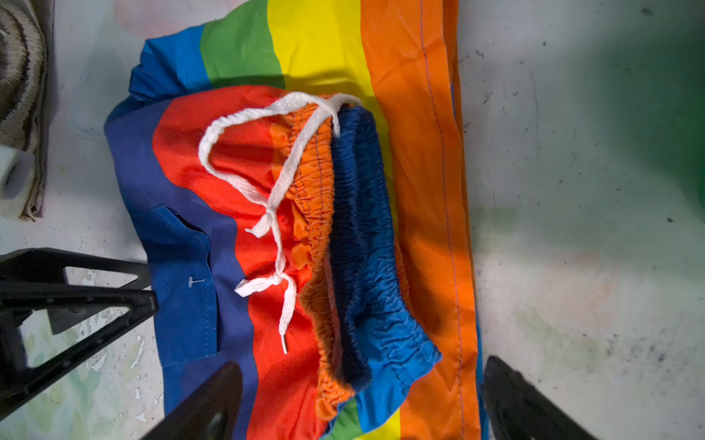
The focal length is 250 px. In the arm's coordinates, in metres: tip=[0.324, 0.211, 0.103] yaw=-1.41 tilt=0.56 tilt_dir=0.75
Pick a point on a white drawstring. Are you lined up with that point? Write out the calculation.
White drawstring: pixel (273, 217)
Spot straight below the gripper: (380, 325)
Error right in the picture ~ -0.066 m
Error up in the picture ~ 0.055 m
Picture right, in the arm's axes = (cos(yaw), sin(yaw)) = (cos(-1.41), sin(-1.41)) = (0.160, -0.987)
Picture up, in the arm's axes = (-sin(yaw), cos(yaw)) = (0.987, 0.160)
Move = error right * picture right + error up * picture up = -0.066 * (0.160, -0.987) + 0.055 * (0.987, 0.160) = (0.044, 0.074) m
New position = tip + move = (0.324, 0.211) + (0.044, 0.074) = (0.368, 0.285) m
Length of the move = sqrt(0.044**2 + 0.074**2) = 0.086 m
Lined up (within 0.02 m)? 0.086 >= 0.02, so no
